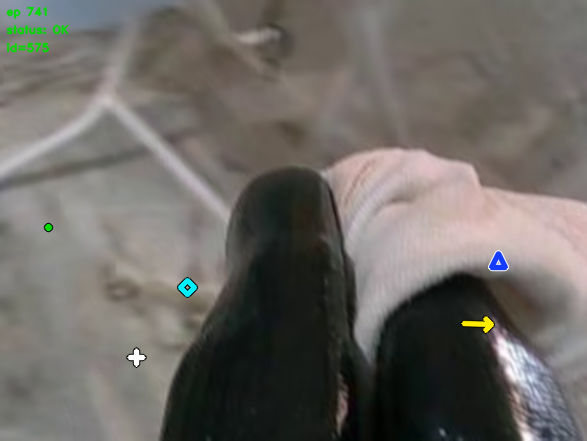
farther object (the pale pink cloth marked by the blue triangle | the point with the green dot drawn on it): the point with the green dot drawn on it
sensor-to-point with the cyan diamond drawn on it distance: 35.9 inches
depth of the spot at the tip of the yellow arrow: 2.5 inches
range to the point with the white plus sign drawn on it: 33.5 inches
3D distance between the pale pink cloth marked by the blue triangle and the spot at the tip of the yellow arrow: 0.3 inches
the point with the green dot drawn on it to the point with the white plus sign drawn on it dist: 8.8 inches
